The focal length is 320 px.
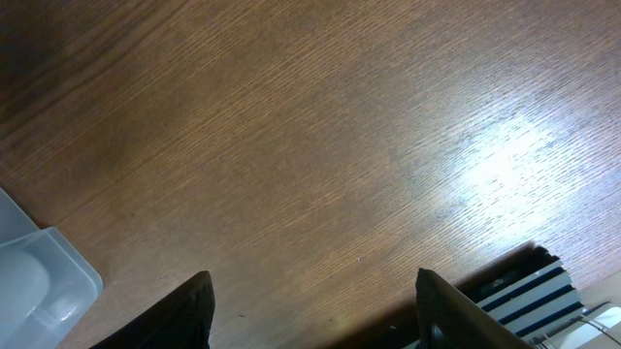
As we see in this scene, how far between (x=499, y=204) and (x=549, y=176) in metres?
0.045

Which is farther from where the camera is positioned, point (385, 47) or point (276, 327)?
point (276, 327)

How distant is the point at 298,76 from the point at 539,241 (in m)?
0.246

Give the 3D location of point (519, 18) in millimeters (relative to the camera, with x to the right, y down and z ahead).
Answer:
(154, -112, 226)

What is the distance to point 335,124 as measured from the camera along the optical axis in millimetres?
244

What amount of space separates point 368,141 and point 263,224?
0.110 metres

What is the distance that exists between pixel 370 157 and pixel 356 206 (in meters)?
0.042

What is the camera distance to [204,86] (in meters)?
0.238

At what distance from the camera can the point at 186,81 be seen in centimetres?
23.7

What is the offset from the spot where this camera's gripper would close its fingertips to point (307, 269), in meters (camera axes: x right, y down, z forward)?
(0.000, 0.048, 0.179)

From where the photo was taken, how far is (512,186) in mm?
255

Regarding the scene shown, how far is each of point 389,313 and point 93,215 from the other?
271 millimetres

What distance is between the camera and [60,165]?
0.827 feet

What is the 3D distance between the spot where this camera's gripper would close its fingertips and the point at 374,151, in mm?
171

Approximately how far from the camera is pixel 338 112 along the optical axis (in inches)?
9.54

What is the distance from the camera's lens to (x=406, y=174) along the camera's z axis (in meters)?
0.253

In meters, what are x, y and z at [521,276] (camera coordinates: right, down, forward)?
(0.177, 0.086, 0.258)

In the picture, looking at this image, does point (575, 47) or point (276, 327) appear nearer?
point (575, 47)

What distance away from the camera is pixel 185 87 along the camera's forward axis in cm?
23.8

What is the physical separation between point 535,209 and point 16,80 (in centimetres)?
42.3

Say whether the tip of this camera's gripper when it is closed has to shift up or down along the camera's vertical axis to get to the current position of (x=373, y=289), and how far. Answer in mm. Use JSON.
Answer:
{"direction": "down", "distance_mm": 68}

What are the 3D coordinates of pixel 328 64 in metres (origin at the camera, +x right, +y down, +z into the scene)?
(0.015, -0.081, 0.234)

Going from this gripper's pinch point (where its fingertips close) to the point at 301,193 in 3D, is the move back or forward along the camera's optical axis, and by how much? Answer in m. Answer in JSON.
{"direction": "forward", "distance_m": 0.162}

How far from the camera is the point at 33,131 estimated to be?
246mm

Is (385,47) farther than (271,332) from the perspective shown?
No
